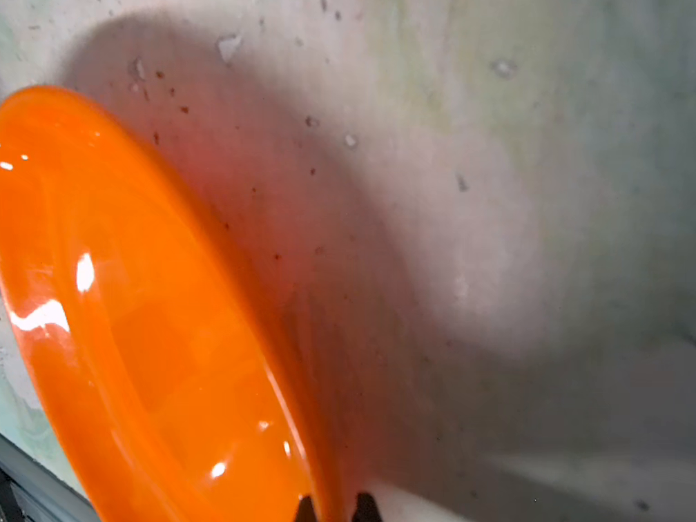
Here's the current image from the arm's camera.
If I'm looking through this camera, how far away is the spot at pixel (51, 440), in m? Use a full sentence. The spot at pixel (51, 440) appears at a camera distance of 0.239 metres.
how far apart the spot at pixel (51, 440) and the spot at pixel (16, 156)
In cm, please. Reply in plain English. Straight-line distance, the spot at pixel (51, 440) to the spot at pixel (16, 156): 18.3 centimetres.
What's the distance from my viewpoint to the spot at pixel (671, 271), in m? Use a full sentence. Seen from the camera, the spot at pixel (671, 271) lies at a depth of 0.063 metres.
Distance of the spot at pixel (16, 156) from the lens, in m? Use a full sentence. The estimated depth of the spot at pixel (16, 156) from the camera is 0.112 metres.
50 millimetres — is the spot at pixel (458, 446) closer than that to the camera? No
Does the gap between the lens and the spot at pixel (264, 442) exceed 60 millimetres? Yes
